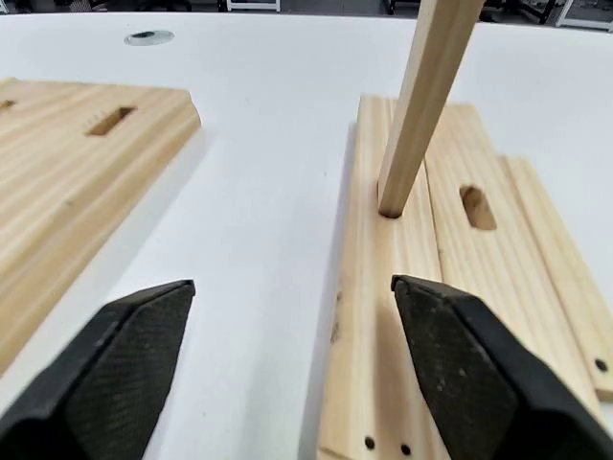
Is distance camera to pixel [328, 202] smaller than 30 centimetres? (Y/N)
Y.
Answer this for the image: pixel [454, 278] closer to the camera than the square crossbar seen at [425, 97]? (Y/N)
N.
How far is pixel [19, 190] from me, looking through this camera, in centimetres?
About 12.6 centimetres.
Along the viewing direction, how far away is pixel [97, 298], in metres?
About 0.125 metres.
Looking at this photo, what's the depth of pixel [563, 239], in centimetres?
About 12.6 centimetres.
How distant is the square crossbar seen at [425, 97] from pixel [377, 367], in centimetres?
About 8.6 centimetres.
